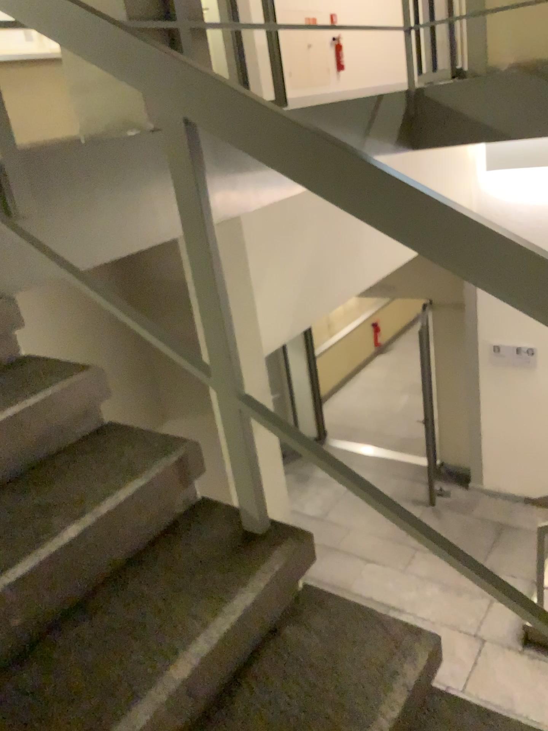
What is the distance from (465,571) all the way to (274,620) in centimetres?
42

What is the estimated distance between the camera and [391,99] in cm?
347

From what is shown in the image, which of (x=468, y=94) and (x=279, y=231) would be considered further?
(x=468, y=94)

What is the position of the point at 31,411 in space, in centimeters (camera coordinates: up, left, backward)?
(-12, 55, -139)

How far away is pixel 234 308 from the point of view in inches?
102

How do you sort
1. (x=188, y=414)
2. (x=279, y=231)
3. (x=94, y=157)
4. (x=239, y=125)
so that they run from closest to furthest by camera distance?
(x=239, y=125)
(x=94, y=157)
(x=188, y=414)
(x=279, y=231)

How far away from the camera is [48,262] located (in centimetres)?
159

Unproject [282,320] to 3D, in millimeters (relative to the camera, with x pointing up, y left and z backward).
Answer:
(199, -52, -3236)

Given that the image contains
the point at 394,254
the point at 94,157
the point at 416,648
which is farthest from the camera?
the point at 394,254

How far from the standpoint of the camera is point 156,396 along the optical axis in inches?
102

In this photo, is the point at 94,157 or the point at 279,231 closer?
the point at 94,157

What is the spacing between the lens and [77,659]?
108 cm

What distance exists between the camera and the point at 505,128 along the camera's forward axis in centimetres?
341

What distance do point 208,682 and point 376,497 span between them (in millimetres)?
455

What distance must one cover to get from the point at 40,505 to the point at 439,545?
0.81 m

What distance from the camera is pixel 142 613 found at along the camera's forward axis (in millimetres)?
1163

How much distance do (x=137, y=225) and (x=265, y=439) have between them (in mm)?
1052

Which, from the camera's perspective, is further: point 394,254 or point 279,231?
point 394,254

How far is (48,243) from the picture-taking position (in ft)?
5.86

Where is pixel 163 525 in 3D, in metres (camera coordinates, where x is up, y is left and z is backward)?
(-0.38, 0.25, -1.40)

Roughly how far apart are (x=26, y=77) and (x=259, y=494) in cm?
122

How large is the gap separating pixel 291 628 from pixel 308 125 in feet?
3.20

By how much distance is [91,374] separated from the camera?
5.16 ft
